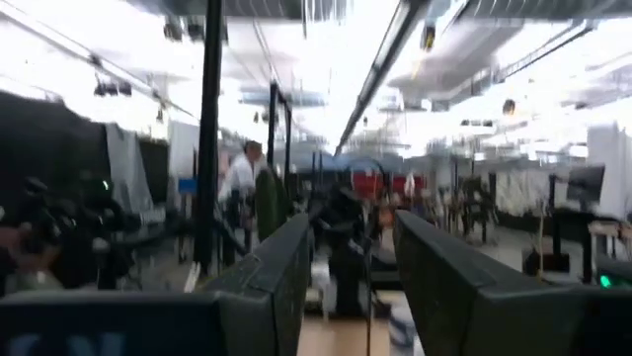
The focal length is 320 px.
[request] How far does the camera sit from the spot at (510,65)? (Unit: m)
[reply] Roughly 4.608 m
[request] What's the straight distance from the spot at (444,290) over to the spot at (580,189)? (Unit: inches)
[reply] Roughly 187.8 in
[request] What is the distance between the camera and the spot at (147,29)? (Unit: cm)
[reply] Roughly 383.9 cm
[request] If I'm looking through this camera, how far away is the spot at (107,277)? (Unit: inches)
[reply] Roughly 34.3 in
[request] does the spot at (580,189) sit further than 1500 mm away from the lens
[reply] Yes
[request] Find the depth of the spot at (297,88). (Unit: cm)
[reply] Roughly 502.5 cm
